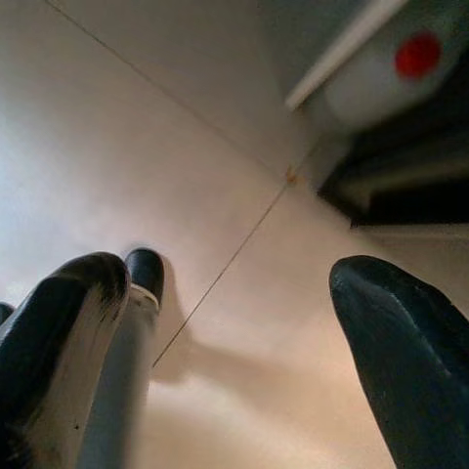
Width across the red cap @ (418, 54), please. In cm, please. No need to be exact. Leave out the unit. 6
How far into the scene is the red cap @ (418, 54), counting from the camera? In cm, please. No need to be exact. Leave out the unit. 44
